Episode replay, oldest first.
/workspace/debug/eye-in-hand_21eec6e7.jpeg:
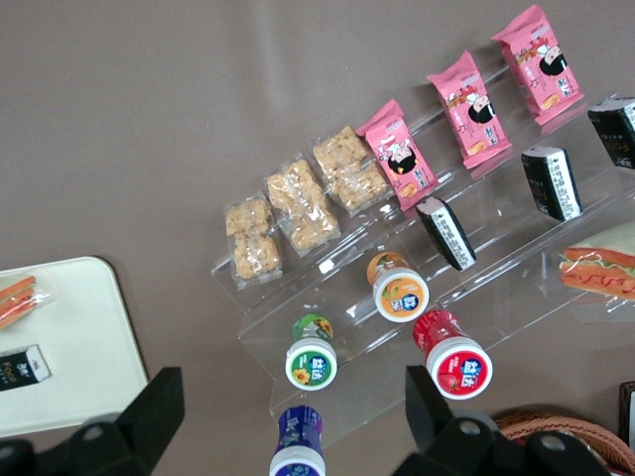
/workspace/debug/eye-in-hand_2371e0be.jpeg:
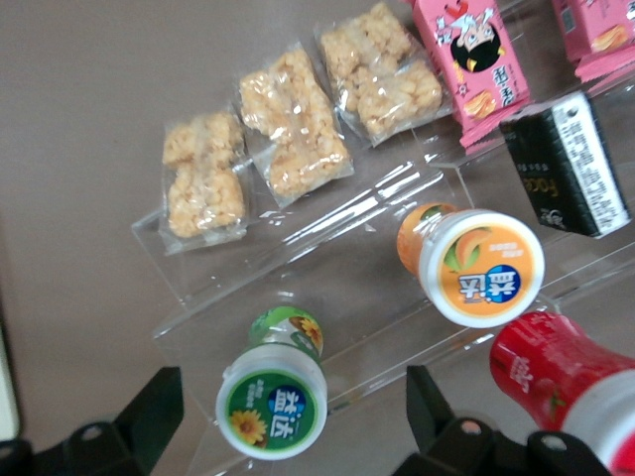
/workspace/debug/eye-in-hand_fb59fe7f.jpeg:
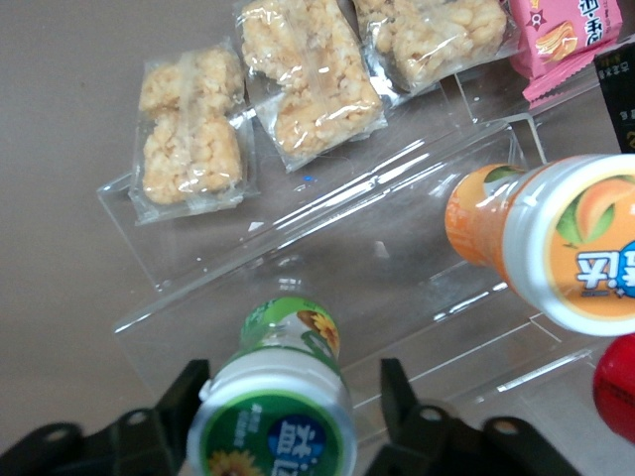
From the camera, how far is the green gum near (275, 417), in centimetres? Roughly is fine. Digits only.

12

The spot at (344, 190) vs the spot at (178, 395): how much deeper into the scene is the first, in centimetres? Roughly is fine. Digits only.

16

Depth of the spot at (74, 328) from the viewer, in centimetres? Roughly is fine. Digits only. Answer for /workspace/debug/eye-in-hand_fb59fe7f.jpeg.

29

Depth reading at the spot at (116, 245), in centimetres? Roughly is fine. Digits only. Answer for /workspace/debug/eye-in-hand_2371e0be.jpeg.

35

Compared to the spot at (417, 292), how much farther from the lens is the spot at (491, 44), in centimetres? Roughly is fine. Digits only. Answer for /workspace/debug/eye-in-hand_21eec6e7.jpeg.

10

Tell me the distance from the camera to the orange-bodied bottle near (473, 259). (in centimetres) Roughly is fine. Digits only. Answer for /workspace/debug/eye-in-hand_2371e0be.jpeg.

17

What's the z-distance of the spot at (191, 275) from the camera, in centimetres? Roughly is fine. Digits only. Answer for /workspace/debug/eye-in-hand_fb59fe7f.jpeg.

29

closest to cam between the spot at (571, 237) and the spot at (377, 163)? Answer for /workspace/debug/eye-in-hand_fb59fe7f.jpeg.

spot at (571, 237)

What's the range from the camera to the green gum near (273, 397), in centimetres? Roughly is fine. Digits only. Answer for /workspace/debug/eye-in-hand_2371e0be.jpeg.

18

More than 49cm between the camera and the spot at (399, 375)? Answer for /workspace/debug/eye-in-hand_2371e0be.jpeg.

No.

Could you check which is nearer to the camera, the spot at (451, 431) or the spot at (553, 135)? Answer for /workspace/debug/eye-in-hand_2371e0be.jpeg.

spot at (451, 431)

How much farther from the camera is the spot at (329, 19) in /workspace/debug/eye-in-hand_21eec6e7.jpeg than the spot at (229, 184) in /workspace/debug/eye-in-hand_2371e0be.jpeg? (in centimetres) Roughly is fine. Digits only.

20

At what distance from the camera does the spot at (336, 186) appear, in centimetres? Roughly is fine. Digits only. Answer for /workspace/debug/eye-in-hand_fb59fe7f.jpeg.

27

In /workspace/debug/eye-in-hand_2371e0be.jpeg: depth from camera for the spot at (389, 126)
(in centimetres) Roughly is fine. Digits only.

28

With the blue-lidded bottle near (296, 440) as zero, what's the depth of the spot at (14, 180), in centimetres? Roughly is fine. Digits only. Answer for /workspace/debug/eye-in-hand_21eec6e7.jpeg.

15

